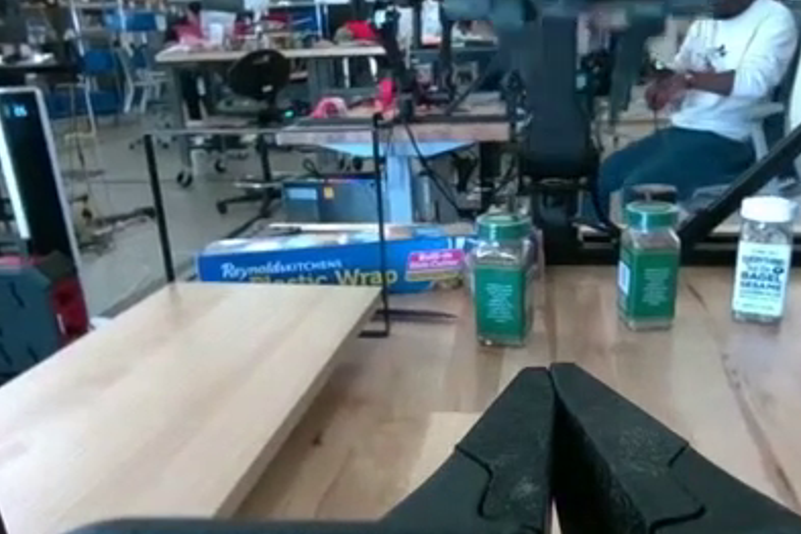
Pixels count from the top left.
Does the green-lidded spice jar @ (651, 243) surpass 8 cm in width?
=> no
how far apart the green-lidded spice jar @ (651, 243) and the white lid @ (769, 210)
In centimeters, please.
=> around 10.7 cm
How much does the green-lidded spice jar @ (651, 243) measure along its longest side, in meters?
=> around 0.109 m
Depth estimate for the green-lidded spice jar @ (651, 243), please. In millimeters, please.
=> around 561 mm
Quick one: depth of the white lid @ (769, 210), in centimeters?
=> around 56.4 cm
